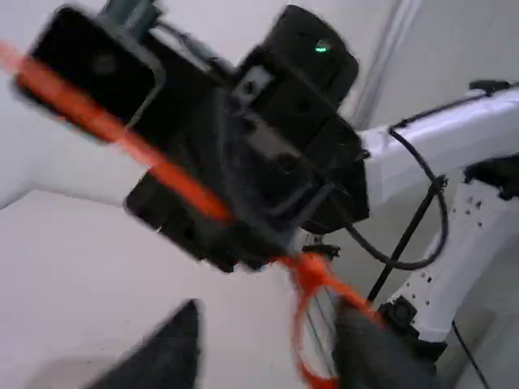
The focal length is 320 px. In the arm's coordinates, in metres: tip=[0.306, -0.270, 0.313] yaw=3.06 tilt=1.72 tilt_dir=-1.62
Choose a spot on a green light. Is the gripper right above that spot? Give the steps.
Green light: pixel (322, 49)
Where the gripper would land: (268, 312)
Offset right in the image ≈ 0.013 m
Offset up in the image ≈ 0.150 m
Image right, in the arm's axes = (cos(yaw), sin(yaw)) = (cos(3.06), sin(3.06)) = (-0.997, 0.082)
Image up, in the arm's axes = (-sin(yaw), cos(yaw)) = (-0.082, -0.997)
Move = offset right × image right + offset up × image up = 0.013 × (-0.997, 0.082) + 0.150 × (-0.082, -0.997) = (-0.025, -0.148) m
New position = tip + move = (0.306, -0.270) + (-0.025, -0.148) = (0.281, -0.418) m
Length of the move = √((-0.025)² + (-0.148)²) = 0.150 m
Lined up (within 0.02 m)? 0.150 ≥ 0.02, so no
